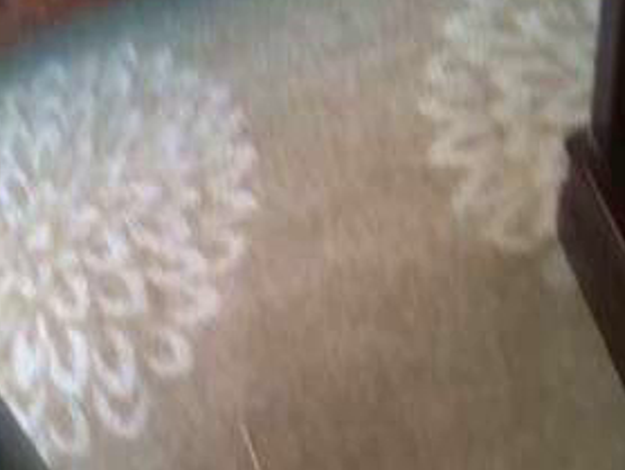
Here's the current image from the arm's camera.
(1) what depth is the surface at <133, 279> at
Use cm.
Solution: 66 cm
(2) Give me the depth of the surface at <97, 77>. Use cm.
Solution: 83 cm
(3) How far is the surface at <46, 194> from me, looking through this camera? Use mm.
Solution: 744 mm
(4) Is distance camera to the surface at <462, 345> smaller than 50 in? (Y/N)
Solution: Y
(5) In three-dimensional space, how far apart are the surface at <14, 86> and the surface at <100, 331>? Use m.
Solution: 0.35 m
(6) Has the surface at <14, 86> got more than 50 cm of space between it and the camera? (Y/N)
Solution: Y
